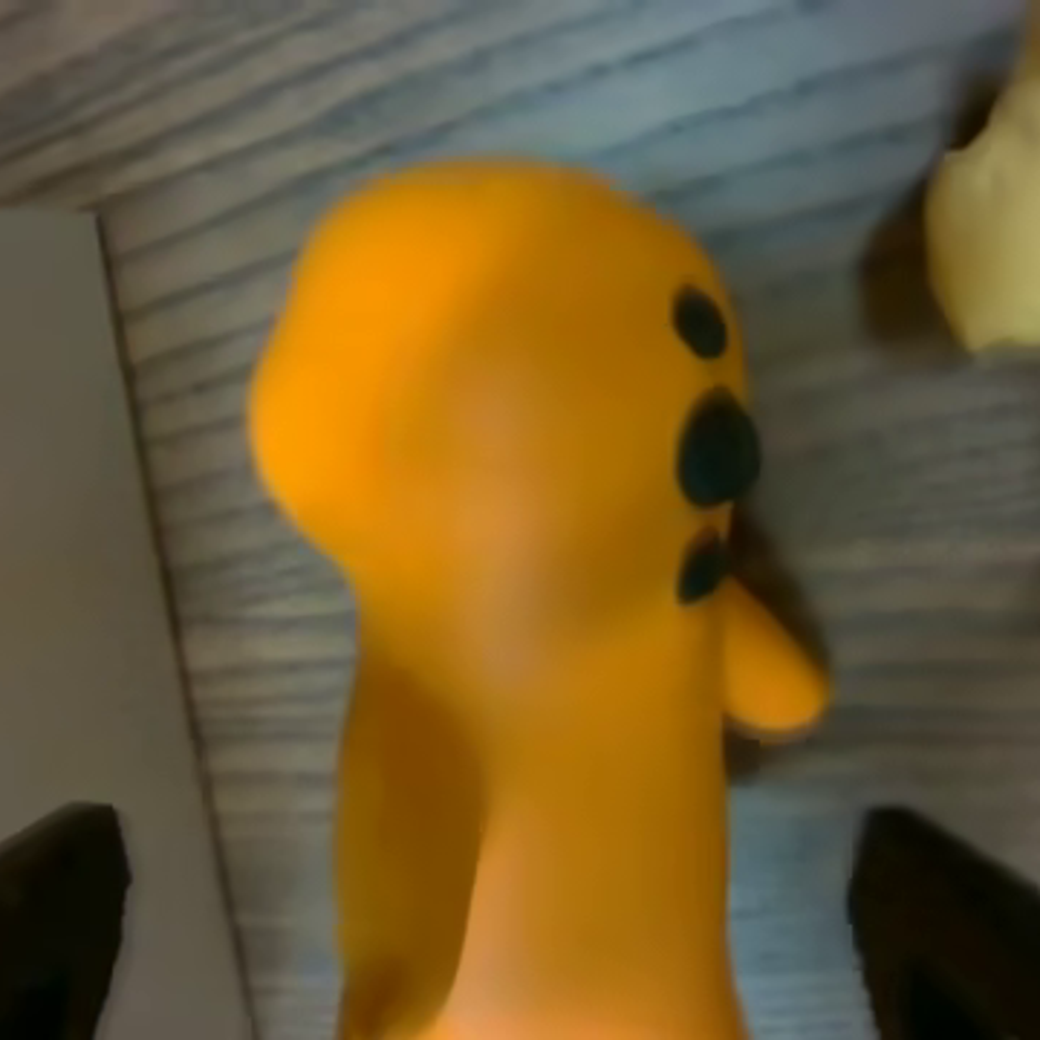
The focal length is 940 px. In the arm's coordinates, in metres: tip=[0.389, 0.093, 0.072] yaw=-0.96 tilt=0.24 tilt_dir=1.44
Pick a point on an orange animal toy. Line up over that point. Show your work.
Orange animal toy: at (512, 550)
Spot straight below the gripper: (497, 777)
Offset right in the image ≈ 0.001 m
Offset up in the image ≈ 0.028 m
Image right, in the arm's axes = (cos(yaw), sin(yaw)) = (cos(-0.96), sin(-0.96)) = (0.574, -0.819)
Image up, in the arm's axes = (-sin(yaw), cos(yaw)) = (0.819, 0.574)
Move = offset right × image right + offset up × image up = 0.001 × (0.574, -0.819) + 0.028 × (0.819, 0.574) = (0.024, 0.015) m
Goal = tip + move = (0.389, 0.093) + (0.024, 0.015) = (0.413, 0.108) m
Length of the move = √(0.024² + 0.015²) = 0.028 m
Lined up already (within 0.02 m)? 0.028 ≥ 0.02, so no
